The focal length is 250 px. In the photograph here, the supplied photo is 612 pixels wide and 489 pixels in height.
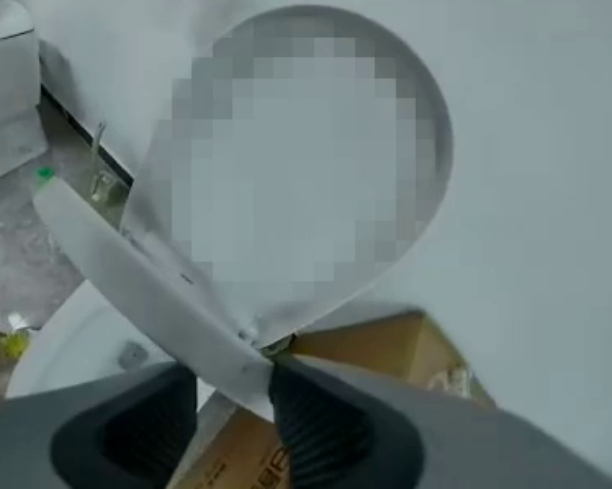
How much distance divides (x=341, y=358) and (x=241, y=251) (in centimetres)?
45.7

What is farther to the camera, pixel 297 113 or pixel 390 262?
pixel 390 262

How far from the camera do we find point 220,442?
0.66 meters

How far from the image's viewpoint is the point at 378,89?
23.3cm

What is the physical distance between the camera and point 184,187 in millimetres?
361

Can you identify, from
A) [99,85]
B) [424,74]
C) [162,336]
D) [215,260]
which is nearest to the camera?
[162,336]

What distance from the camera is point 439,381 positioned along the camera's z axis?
527 mm

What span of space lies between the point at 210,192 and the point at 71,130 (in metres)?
1.17

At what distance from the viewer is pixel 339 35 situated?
20.2 cm

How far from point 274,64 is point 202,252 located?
0.34m

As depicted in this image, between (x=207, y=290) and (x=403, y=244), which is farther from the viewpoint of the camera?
(x=207, y=290)

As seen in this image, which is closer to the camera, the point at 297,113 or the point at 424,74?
the point at 424,74

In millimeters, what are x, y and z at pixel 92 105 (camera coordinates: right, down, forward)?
(-795, -557, 636)

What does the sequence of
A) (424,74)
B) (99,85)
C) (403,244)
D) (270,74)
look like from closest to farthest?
1. (424,74)
2. (270,74)
3. (403,244)
4. (99,85)

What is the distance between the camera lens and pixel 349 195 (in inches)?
12.29

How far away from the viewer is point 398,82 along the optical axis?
221mm

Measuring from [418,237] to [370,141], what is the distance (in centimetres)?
11.8

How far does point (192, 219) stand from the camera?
39.8 cm

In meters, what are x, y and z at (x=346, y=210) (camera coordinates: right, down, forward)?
(0.052, -0.044, 0.324)

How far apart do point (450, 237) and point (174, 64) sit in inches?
28.08

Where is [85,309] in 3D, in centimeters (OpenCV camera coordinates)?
(-45.9, 15.0, 38.2)

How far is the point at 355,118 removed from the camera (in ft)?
0.85

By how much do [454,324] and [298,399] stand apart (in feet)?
2.14
